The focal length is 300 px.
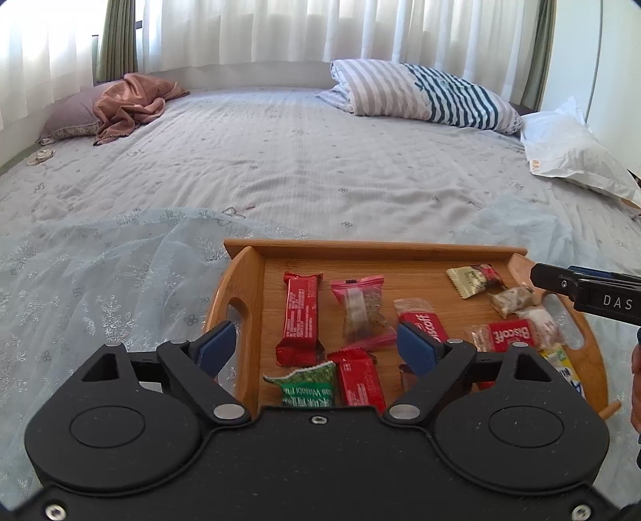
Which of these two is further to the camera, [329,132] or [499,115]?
[499,115]

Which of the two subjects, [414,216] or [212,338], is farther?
[414,216]

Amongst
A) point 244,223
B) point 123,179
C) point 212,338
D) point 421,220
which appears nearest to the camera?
point 212,338

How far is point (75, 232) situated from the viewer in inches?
11.97

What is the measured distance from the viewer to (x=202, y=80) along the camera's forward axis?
4.100ft

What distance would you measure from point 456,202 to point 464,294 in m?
0.230

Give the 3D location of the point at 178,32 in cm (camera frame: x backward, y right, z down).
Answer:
(-105.9, -70.3, -109.1)

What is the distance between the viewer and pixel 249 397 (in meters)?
0.181

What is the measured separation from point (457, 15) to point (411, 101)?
83.7cm

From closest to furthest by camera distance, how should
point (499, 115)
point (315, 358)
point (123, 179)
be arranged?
1. point (315, 358)
2. point (123, 179)
3. point (499, 115)

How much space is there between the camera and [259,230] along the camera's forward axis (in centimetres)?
34.9

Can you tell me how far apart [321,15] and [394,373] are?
5.010 ft

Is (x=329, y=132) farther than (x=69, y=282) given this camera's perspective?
Yes

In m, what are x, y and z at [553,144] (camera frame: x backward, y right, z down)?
(-0.772, 0.833, -0.383)

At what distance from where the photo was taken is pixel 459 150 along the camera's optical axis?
2.534 feet

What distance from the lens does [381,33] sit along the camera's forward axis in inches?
46.14

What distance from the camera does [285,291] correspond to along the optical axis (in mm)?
271

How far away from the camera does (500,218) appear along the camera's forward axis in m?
0.433

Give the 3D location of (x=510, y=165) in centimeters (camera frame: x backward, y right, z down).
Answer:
(-74.9, 57.9, -26.5)

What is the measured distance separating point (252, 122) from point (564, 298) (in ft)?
2.624

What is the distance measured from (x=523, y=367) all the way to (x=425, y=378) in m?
0.040

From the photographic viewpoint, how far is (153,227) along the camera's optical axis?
1.001 ft

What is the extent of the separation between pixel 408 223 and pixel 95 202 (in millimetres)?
495
